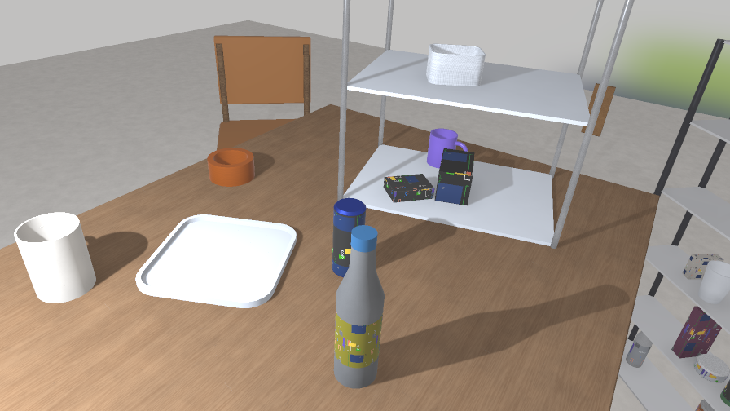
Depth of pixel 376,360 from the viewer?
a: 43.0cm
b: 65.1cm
b

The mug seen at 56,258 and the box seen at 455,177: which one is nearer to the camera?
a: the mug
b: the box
a

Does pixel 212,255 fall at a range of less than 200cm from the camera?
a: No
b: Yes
b

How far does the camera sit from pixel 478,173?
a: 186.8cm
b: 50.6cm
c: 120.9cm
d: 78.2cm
c

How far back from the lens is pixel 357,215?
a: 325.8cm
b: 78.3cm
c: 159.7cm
b

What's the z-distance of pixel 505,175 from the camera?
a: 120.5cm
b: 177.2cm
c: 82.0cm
a

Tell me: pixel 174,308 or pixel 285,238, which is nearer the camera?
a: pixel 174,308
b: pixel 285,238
a

